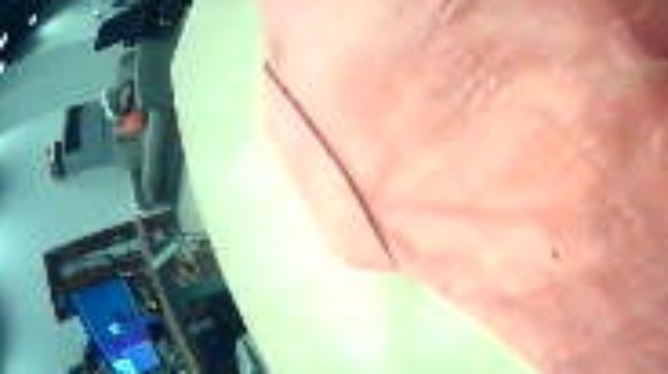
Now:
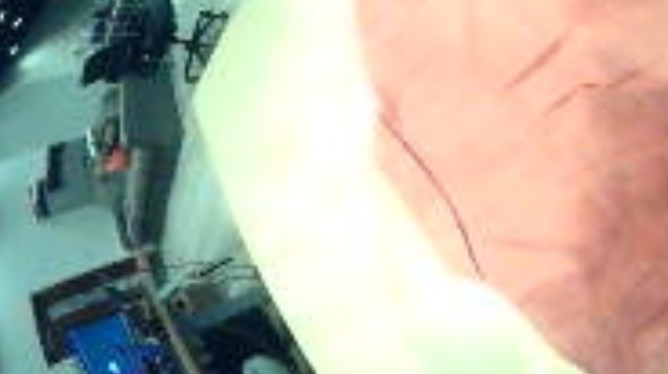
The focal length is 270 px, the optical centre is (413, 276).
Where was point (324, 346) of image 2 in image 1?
[277, 359]
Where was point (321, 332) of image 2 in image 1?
[272, 344]
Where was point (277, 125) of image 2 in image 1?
[225, 100]
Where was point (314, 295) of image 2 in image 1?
[262, 304]
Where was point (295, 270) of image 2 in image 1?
[245, 272]
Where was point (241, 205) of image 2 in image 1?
[201, 189]
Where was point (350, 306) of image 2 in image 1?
[293, 327]
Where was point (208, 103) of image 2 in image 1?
[181, 73]
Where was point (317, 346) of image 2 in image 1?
[271, 356]
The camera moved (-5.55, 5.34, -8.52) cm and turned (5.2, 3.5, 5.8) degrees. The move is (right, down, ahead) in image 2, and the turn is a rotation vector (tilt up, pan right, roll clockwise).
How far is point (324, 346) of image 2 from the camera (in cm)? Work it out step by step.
In image 1: (277, 359)
Lens distortion: too large to triangulate
Depth ~ 40.0 cm
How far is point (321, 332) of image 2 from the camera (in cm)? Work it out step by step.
In image 1: (272, 344)
Lens distortion: too large to triangulate
Depth ~ 39.2 cm
